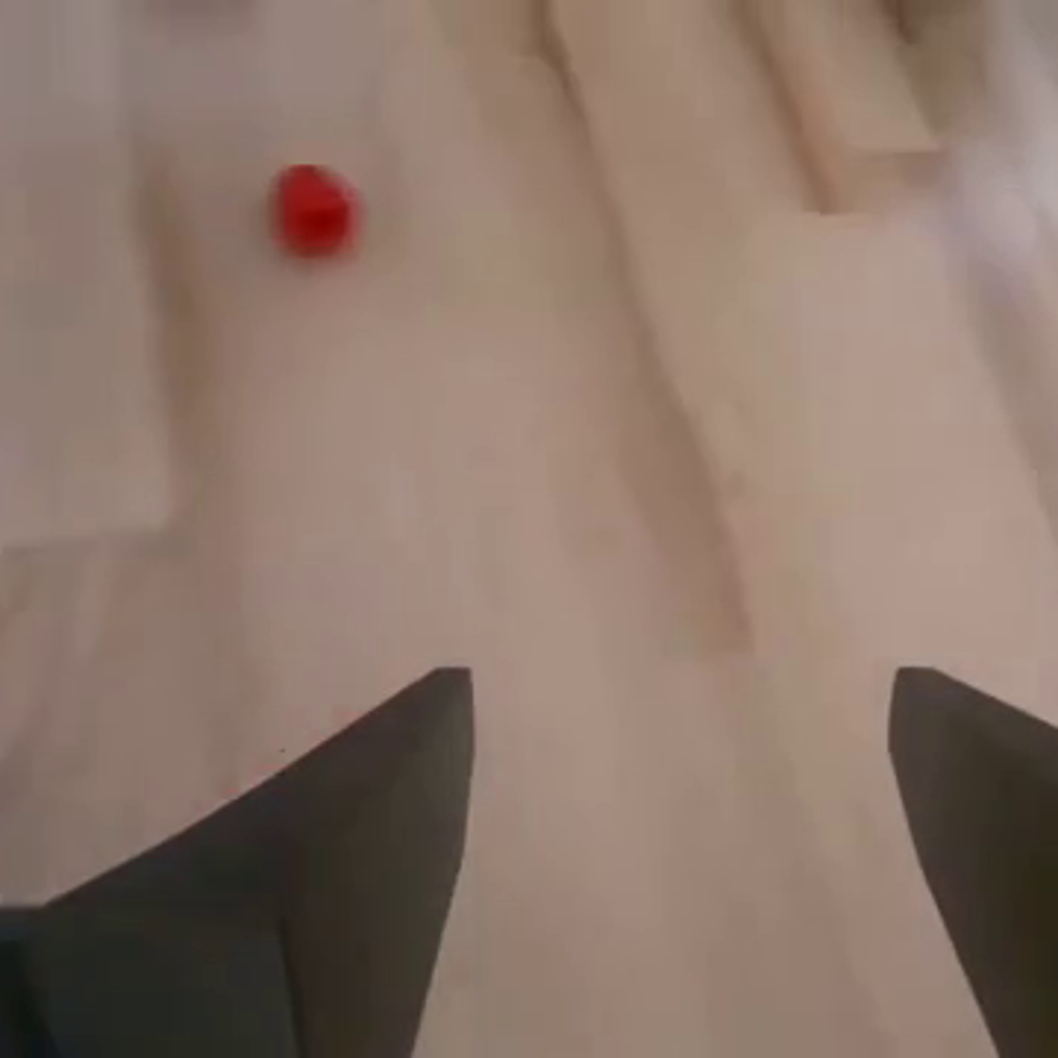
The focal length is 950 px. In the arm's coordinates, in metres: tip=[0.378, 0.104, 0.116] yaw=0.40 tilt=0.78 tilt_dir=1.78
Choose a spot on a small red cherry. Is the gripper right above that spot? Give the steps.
Small red cherry: at (315, 204)
Spot straight below the gripper: (548, 819)
Error right in the image: about -0.071 m
Error up in the image: about 0.155 m
Image right, in the arm's axes = (cos(yaw), sin(yaw)) = (cos(0.40), sin(0.40)) = (0.921, 0.389)
Image up, in the arm's axes = (-sin(yaw), cos(yaw)) = (-0.389, 0.921)
Move = error right * image right + error up * image up = -0.071 * (0.921, 0.389) + 0.155 * (-0.389, 0.921) = (-0.126, 0.115) m
New position = tip + move = (0.378, 0.104) + (-0.126, 0.115) = (0.252, 0.219) m
Length of the move = sqrt((-0.126)^2 + 0.115^2) = 0.171 m
Lined up (within 0.02 m)? 0.171 >= 0.02, so no
